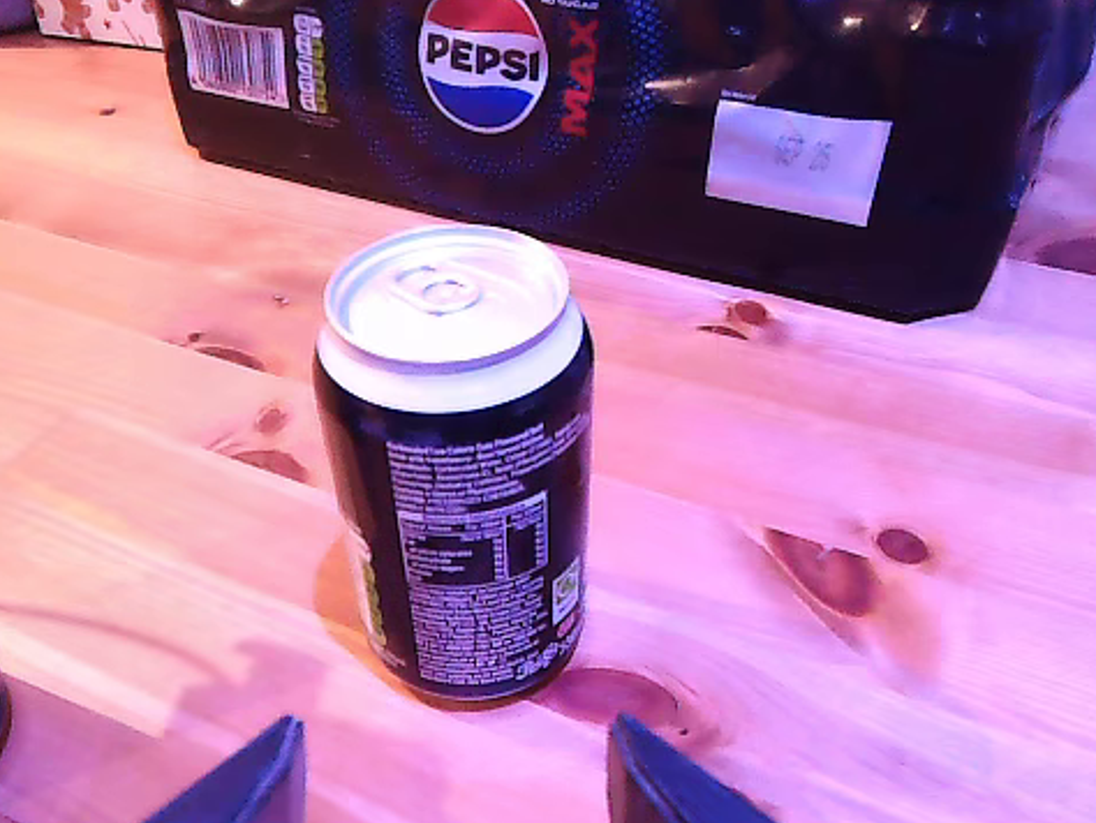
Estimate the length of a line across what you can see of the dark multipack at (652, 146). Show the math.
Actual span ≈ 38.1 cm
Edge pixels: (193, 146), (1041, 146)
Span in pixels = 1041 - 193 = 848 px
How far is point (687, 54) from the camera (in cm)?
37.7
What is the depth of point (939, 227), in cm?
36.9
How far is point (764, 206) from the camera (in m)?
0.393
